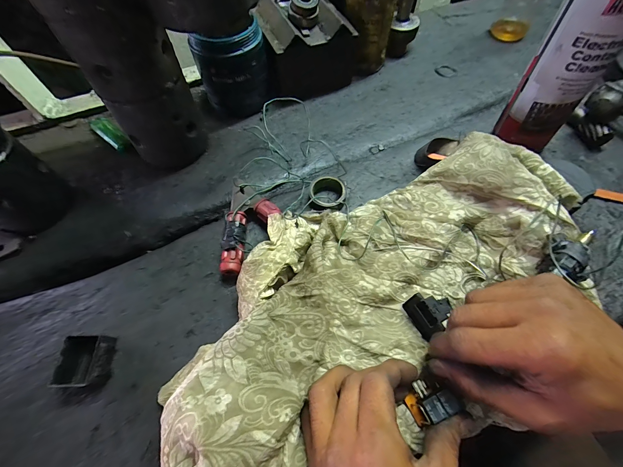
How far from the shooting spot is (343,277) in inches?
10.41

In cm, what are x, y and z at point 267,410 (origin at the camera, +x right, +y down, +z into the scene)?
(-3.0, 12.2, 19.0)

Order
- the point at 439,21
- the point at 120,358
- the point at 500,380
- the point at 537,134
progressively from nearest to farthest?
the point at 500,380, the point at 120,358, the point at 537,134, the point at 439,21

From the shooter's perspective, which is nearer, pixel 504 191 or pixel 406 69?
pixel 504 191

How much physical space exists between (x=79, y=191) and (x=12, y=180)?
2.87 inches

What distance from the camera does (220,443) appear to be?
0.17 meters

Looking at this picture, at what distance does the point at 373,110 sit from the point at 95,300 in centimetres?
42.1

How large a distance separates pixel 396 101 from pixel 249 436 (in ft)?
1.44

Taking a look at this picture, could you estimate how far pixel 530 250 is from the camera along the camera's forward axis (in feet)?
0.84

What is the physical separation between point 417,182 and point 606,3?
0.20 metres

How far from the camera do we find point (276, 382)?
20.5 centimetres

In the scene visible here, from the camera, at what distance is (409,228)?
281 millimetres

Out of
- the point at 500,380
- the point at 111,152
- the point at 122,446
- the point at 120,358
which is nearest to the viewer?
the point at 500,380

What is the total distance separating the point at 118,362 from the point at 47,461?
0.259ft

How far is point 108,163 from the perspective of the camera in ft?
1.20

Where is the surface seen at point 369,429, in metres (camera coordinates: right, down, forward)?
(0.035, 0.118, 0.166)

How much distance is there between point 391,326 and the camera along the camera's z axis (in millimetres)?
260

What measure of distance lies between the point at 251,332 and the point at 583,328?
0.21 metres

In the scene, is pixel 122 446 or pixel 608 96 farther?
pixel 608 96

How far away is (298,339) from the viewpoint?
0.23 meters

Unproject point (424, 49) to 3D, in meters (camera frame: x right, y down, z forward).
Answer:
(0.202, -0.328, 0.492)

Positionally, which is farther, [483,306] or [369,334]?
[369,334]

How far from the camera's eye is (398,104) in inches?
16.12
